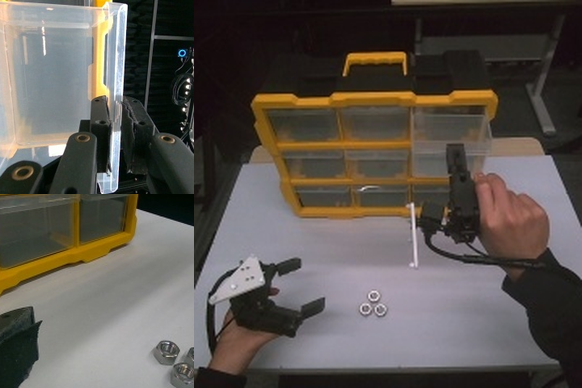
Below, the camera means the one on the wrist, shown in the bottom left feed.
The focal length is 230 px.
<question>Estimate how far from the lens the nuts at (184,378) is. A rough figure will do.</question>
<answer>185 mm</answer>
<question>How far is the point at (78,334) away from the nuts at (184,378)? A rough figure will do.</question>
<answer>112 mm</answer>
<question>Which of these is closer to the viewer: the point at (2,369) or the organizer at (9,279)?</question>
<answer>the point at (2,369)</answer>
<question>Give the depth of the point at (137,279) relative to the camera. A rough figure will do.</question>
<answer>341 mm</answer>
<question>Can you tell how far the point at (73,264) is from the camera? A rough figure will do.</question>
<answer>366 mm</answer>
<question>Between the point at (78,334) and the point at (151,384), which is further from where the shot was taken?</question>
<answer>the point at (78,334)</answer>
